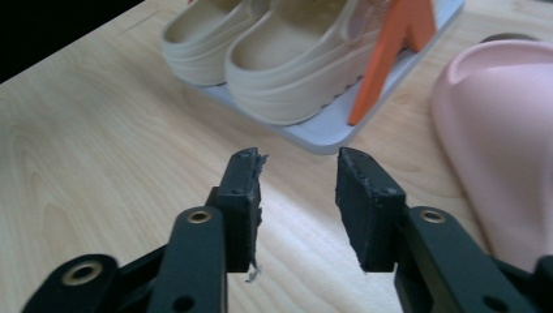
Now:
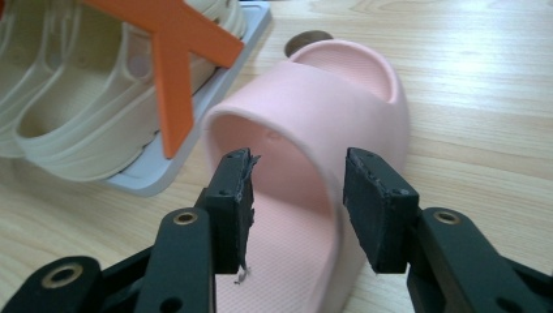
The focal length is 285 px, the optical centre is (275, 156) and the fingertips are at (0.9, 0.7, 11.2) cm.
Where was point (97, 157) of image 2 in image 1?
[289, 104]
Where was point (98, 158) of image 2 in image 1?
[289, 105]
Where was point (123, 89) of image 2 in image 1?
[333, 46]
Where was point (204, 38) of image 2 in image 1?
[420, 15]
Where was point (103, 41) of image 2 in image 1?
out of view
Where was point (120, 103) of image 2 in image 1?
[326, 60]
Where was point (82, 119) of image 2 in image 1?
[297, 65]
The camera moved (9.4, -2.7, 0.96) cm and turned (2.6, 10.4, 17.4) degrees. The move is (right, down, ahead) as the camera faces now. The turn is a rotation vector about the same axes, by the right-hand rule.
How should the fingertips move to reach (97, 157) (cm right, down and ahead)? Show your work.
Match in image 1: (289, 104)
Lens distortion: small
Corrected for the turn = (289, 104) rotated by (-2.6, -10.4, -17.4) degrees = (223, 123)
Parallax in x = 223 − 97 = 126 px
Pixels from centre = 223 − 275 = -52 px
Depth = (focal length × move right − pixels from centre × move ahead) ÷ parallax = (285 × 9.4 − (-52) × 0.96) ÷ 126 = (2679 − (-49.92)) ÷ 126 = 2728.92 ÷ 126 = 21.7 cm
Right of the camera ≈ -13.8 cm
Down from the camera ≈ 0.1 cm
From the fingertips = (right, down, depth) − fingertips = (-13.8, 0.1, 21.7) − (0.9, 0.7, 11.2) = (-14.7, -0.6, 10.5) cm
Between the fingers? no
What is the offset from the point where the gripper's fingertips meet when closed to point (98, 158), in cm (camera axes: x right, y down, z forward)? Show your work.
Match in image 1: (289, 105)
Lens distortion: small
Corrected for the turn = (289, 105) rotated by (-2.6, -10.4, -17.4) degrees = (224, 124)
Parallax in x = 224 − 98 = 126 px
Pixels from centre = 224 − 275 = -51 px
Depth = (focal length × move right − pixels from centre × move ahead) ÷ parallax = (285 × 9.4 − (-51) × 0.96) ÷ 126 = (2679 − (-48.96)) ÷ 126 = 2727.96 ÷ 126 = 21.7 cm
Right of the camera ≈ -13.7 cm
Down from the camera ≈ 0.2 cm
From the fingertips = (right, down, depth) − fingertips = (-13.7, 0.2, 21.7) − (0.9, 0.7, 11.2) = (-14.6, -0.5, 10.5) cm
Between the fingers? no
